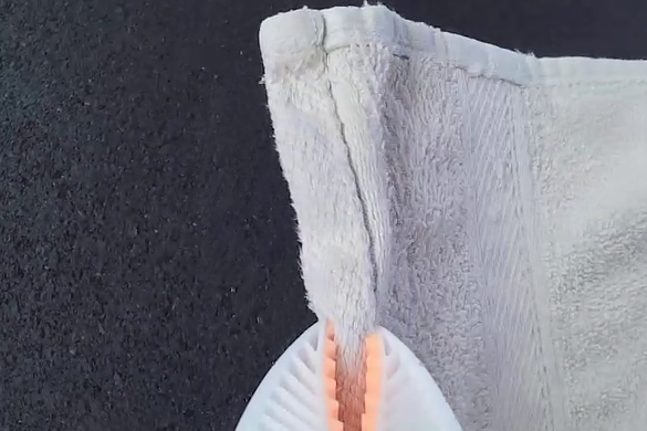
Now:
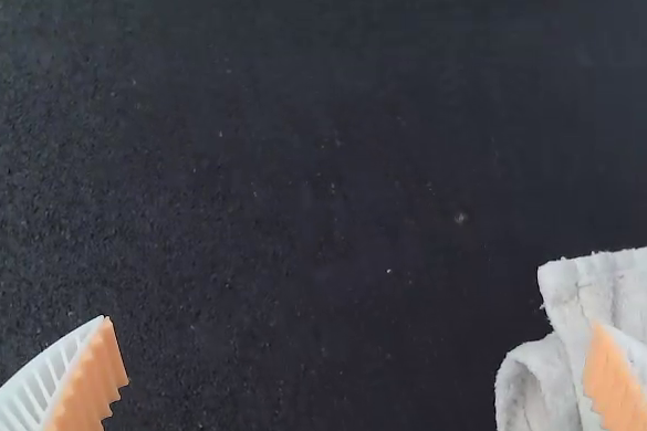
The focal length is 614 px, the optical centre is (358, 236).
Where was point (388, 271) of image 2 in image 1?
out of view
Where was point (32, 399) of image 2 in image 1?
on the gripper
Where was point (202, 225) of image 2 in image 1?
out of view
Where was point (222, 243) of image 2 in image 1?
out of view
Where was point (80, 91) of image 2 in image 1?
[17, 335]
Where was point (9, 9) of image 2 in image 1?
out of view
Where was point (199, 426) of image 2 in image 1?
out of view
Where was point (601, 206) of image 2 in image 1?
out of view
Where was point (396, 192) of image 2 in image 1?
out of view
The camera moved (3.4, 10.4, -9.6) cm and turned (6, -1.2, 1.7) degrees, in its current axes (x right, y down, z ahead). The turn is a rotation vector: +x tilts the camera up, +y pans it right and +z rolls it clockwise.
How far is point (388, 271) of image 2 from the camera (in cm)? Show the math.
Same point in image 1: out of view, so can't triangulate
Depth ≈ 22.1 cm
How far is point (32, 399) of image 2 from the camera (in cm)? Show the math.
Same point in image 1: it moves with the camera, so can't triangulate
Depth ≈ 9.1 cm
